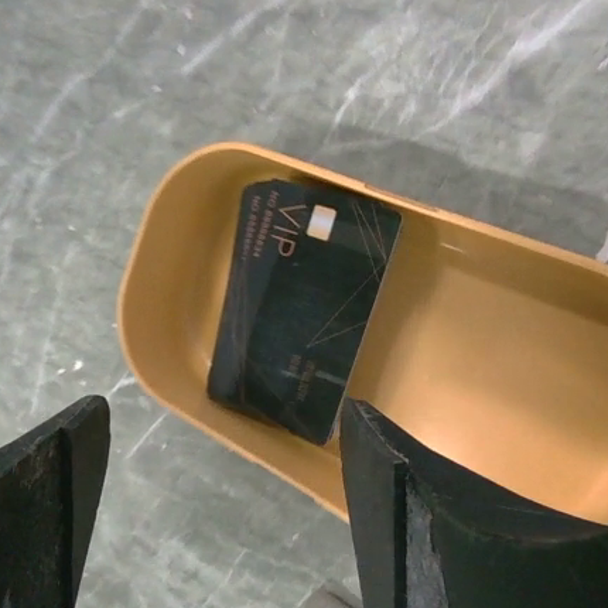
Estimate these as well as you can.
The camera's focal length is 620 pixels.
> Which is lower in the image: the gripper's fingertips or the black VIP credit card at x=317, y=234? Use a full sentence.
The gripper's fingertips are lower in the image.
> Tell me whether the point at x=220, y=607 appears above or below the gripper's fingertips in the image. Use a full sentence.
The point at x=220, y=607 appears below the gripper's fingertips in the image.
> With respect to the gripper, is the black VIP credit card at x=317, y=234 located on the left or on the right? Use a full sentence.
Compared with the jaws, the black VIP credit card at x=317, y=234 is off to the right.
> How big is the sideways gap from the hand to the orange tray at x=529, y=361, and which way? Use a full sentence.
The off-center distance of the orange tray at x=529, y=361 from the gripper centerline is 10.0 cm to the right.
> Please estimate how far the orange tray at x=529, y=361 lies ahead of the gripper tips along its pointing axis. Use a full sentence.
Looking down the gripper's axis, the fingertips are behind the orange tray at x=529, y=361 by 4.4 cm.
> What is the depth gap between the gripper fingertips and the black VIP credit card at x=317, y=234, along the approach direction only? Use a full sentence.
Projected onto the approach axis, the distance from the fingertips to the black VIP credit card at x=317, y=234 comes to 8.5 cm.
